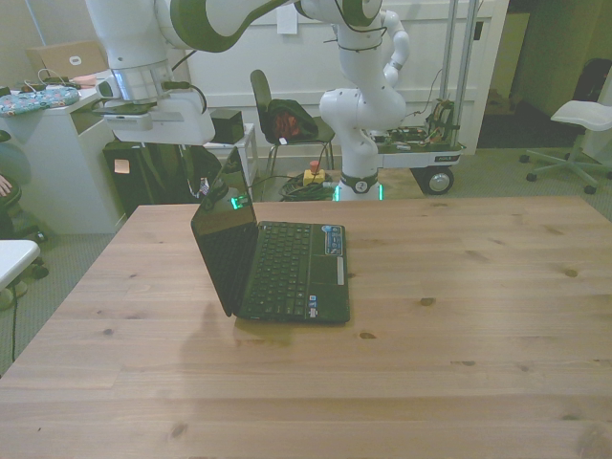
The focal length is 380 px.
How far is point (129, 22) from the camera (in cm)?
52.0
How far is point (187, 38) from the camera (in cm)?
53.3
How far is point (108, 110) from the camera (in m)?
0.637
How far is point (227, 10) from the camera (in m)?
0.523
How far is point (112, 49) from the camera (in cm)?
53.9
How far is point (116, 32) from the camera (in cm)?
52.1
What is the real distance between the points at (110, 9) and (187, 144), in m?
0.207
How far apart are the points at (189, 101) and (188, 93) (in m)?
0.015
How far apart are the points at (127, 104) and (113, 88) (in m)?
0.033
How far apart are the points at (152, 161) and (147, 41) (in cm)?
20.6
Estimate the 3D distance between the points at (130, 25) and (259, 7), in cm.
19.1
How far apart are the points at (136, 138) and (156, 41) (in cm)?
17.0
